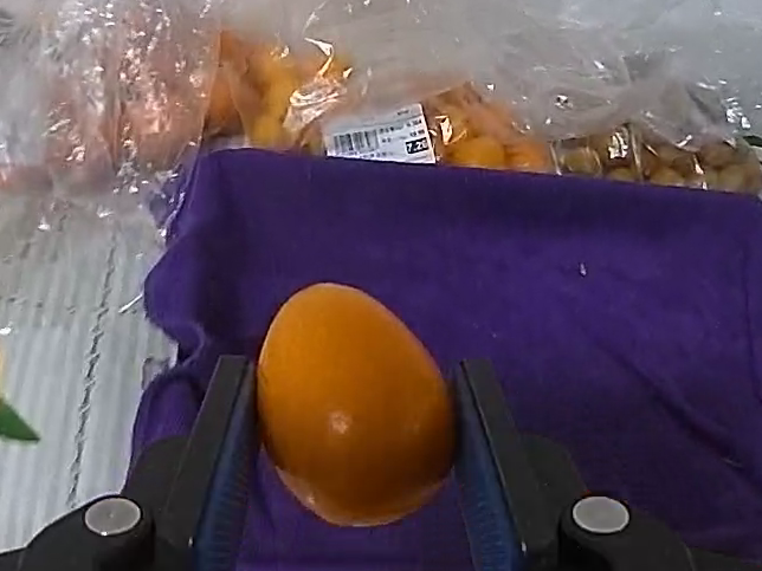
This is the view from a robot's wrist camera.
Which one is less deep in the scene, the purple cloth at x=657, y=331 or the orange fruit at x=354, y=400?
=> The orange fruit
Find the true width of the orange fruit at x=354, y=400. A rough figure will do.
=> 3 centimetres
